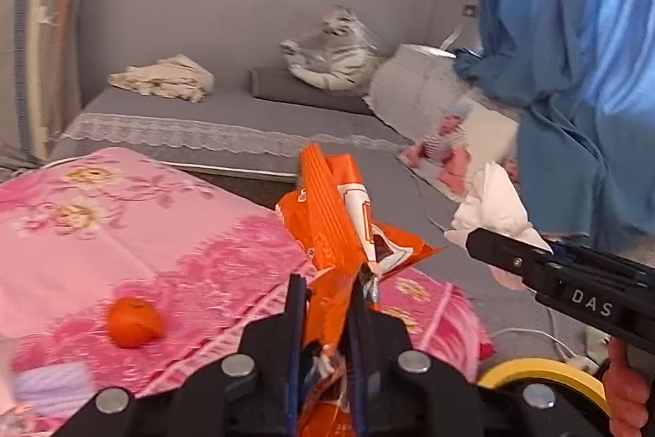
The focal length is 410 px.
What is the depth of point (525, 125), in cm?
128.9
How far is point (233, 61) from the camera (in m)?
2.324
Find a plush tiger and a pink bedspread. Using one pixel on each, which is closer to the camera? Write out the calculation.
Plush tiger: at (336, 59), depth ≈ 227.6 cm
Pink bedspread: at (28, 256), depth ≈ 40.8 cm
Compare the depths: 40.8 < 227.6
Closer to the camera: pink bedspread
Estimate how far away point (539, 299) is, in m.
0.167
